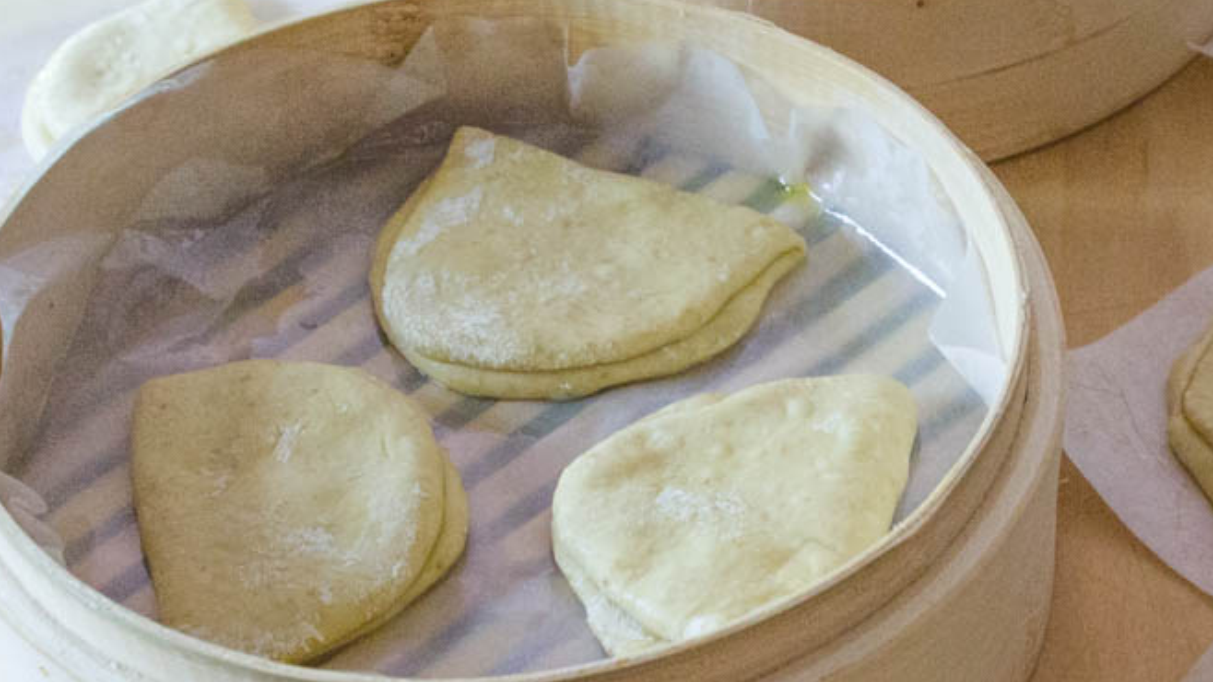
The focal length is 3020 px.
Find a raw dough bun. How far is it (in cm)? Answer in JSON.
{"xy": [565, 271], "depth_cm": 65.3}
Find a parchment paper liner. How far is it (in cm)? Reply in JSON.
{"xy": [312, 293], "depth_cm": 65.8}
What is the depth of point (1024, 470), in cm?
57.5
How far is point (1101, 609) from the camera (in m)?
0.635
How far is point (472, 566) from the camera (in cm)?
60.3
